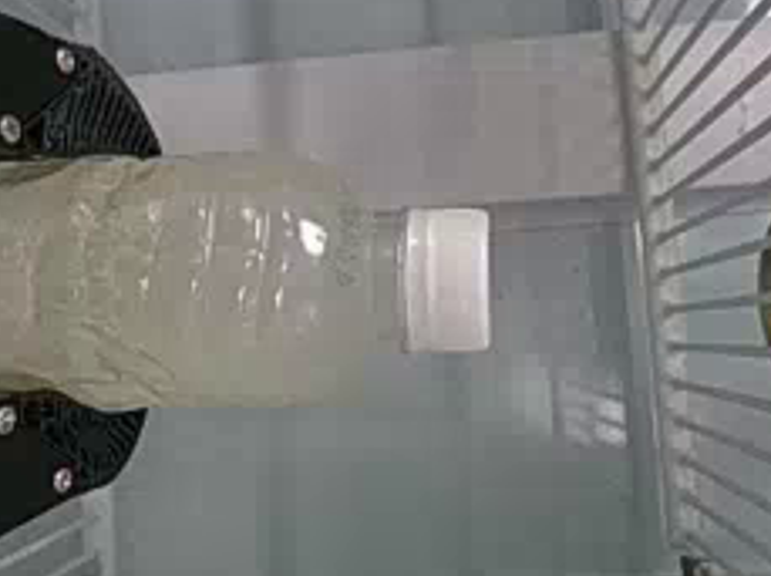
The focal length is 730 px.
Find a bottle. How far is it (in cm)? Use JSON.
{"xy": [166, 281], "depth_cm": 14.1}
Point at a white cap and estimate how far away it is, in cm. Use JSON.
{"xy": [449, 230], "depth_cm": 14.7}
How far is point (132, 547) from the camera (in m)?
0.38
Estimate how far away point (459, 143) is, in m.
0.37
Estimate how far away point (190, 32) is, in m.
0.41
